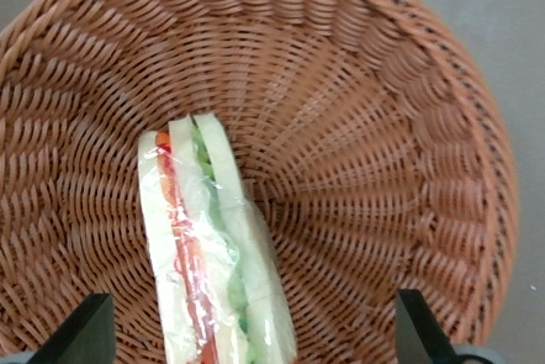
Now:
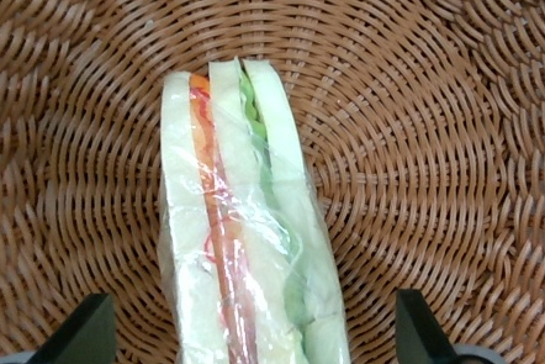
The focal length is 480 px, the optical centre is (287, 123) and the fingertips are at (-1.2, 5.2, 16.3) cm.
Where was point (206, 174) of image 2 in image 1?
[171, 211]
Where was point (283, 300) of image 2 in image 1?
[227, 294]
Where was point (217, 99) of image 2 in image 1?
[176, 150]
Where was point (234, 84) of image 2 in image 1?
[188, 137]
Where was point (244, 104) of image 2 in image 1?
[196, 151]
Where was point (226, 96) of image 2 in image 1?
[182, 147]
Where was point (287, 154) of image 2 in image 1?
[230, 187]
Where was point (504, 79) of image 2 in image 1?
[403, 92]
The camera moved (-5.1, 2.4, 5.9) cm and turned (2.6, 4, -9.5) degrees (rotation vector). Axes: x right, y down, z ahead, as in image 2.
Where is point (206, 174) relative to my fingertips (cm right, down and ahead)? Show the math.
In image 1: (171, 211)
Lens distortion: small
Corrected for the turn = (171, 211) rotated by (-2.6, -4, 9.5) degrees = (119, 212)
Disparity in x = 119 - 206 = -87 px
Pixels from centre = 119 - 287 = -168 px
Depth = (focal length * move right - pixels from centre * move ahead) / disparity = (480 * (-5.1) - (-168) * 5.9) / (-87) = (-2448 - (-991.2)) / (-87) = -1456.8 / (-87) = 16.7 cm
Right of the camera = (x - centre x) * depth / focal length = (206 - 287) * 16.7 / 480 = -2.8 cm
Down from the camera = (y - centre y) * depth / focal length = (174 - 123) * 16.7 / 480 = 1.8 cm
Offset = (right, down, depth) - fingertips = (-2.8, 1.8, 16.7) - (-1.2, 5.2, 16.3) = (-1.6, -3.4, 0.4) cm
Is that point where the fingertips would close? no
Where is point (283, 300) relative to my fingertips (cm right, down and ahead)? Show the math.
In image 1: (227, 294)
Lens distortion: small
Corrected for the turn = (227, 294) rotated by (-2.6, -4, 9.5) degrees = (161, 306)
Disparity in x = 161 - 283 = -122 px
Pixels from centre = 161 - 287 = -126 px
Depth = (focal length * move right - pixels from centre * move ahead) / disparity = (480 * (-5.1) - (-126) * 5.9) / (-122) = (-2448 - (-743.4)) / (-122) = -1704.6 / (-122) = 14.0 cm
Right of the camera = (x - centre x) * depth / focal length = (283 - 287) * 14.0 / 480 = -0.1 cm
Down from the camera = (y - centre y) * depth / focal length = (300 - 123) * 14.0 / 480 = 5.2 cm
Offset = (right, down, depth) - fingertips = (-0.1, 5.2, 14.0) - (-1.2, 5.2, 16.3) = (1.1, 0.0, -2.3) cm
Is that point where the fingertips would close? yes
